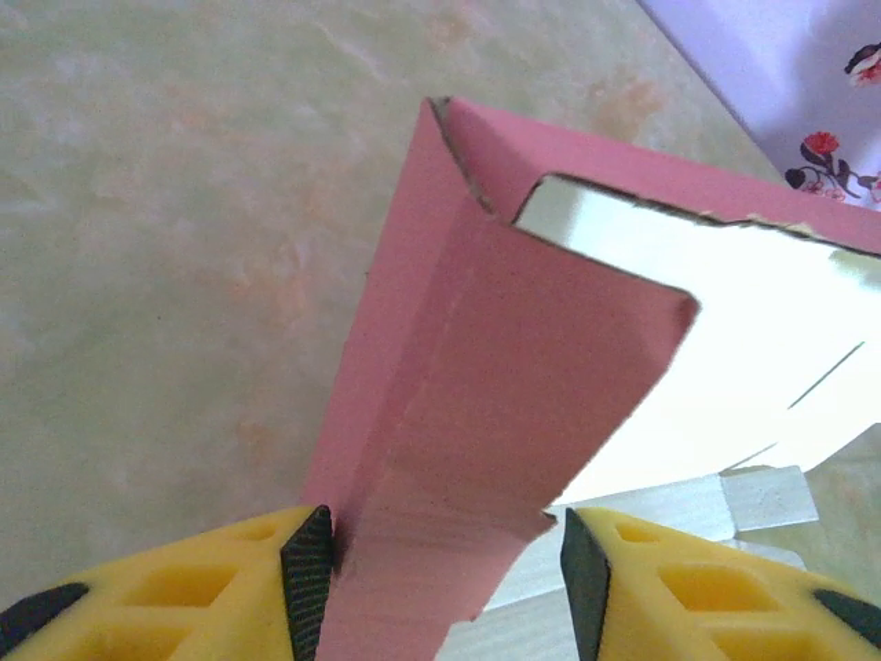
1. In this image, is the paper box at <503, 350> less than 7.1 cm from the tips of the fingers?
yes
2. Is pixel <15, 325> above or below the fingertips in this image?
above
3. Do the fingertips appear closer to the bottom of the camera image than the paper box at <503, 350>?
yes
